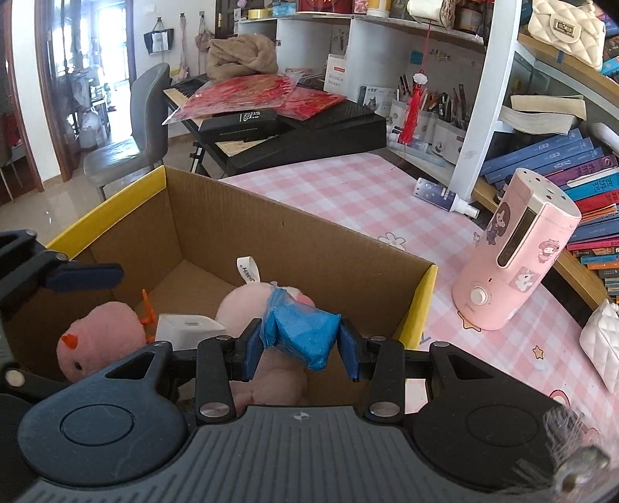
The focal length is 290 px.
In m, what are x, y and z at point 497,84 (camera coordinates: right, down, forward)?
(0.284, -0.248, 0.285)

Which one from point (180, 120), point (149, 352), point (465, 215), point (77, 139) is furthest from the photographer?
point (77, 139)

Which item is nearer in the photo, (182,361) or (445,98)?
(182,361)

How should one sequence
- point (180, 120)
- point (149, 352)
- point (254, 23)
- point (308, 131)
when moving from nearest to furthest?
point (149, 352) < point (308, 131) < point (180, 120) < point (254, 23)

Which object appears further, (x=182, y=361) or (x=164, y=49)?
(x=164, y=49)

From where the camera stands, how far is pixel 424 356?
86mm

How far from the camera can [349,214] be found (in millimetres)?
388

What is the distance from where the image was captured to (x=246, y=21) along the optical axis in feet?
2.949

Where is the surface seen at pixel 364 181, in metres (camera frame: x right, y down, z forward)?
(0.108, -0.126, 0.462)

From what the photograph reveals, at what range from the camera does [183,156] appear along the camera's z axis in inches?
80.58

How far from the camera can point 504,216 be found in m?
0.209

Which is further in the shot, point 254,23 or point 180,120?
point 254,23

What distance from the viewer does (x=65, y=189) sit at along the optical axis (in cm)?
177.7

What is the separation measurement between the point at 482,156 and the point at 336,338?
1.334ft

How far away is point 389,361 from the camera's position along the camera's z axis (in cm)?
7.9

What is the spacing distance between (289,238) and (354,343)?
0.113 meters

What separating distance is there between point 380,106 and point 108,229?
2.359ft

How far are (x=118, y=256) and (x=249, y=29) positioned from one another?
1.246 metres

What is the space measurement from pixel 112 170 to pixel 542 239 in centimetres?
146.5

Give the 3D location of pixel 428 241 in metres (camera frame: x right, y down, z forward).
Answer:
(0.171, -0.021, 0.359)

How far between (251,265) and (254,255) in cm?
3.5

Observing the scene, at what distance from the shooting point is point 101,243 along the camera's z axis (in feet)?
0.618

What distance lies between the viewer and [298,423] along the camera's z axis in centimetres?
5.2
